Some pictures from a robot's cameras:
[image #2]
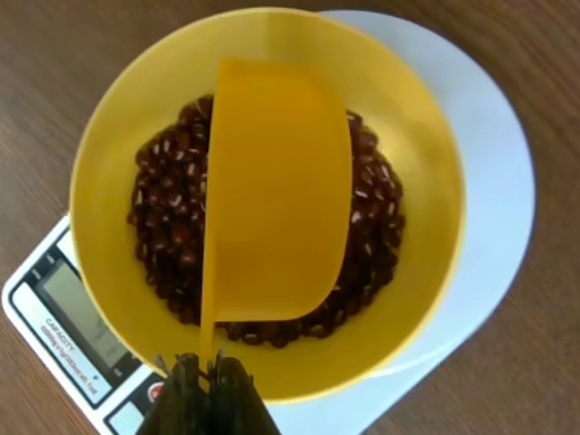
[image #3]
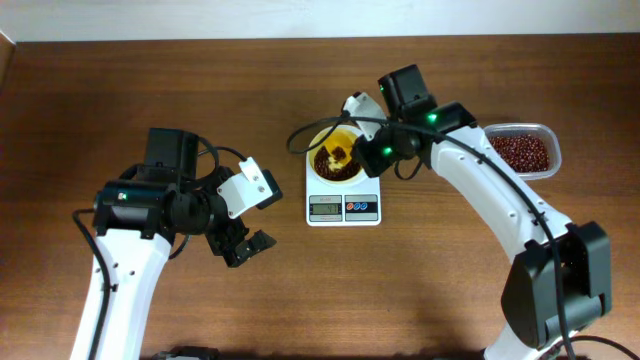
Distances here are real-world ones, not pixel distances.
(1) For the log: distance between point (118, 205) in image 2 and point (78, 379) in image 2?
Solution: roughly 0.098 metres
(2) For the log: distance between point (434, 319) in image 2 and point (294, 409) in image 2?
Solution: Somewhere around 0.066 metres.
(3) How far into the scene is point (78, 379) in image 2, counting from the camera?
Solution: Its depth is about 0.220 metres.
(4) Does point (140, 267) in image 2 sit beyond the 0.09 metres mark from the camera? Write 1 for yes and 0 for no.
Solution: 1
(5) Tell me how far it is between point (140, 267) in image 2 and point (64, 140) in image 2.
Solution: I'd say 0.108 metres.
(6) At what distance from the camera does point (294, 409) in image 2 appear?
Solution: Maybe 0.208 metres.
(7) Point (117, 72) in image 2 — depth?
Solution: That's 0.244 metres.
